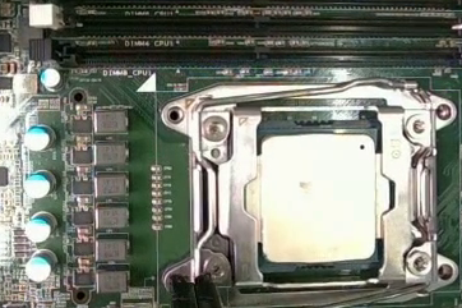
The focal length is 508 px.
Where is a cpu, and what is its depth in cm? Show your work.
Position in the image: (319, 194)
Edge pixels: (313, 133), (313, 262)
Span in pixels = 262 − 133 = 129 px
Actual span ≈ 4.3 cm
Depth = focal length × actual span ÷ span in pixels = 508 × 4.3 ÷ 129 = 16.9 cm
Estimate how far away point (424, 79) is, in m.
0.177
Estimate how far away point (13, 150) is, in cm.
16.9
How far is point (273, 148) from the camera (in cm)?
16.7
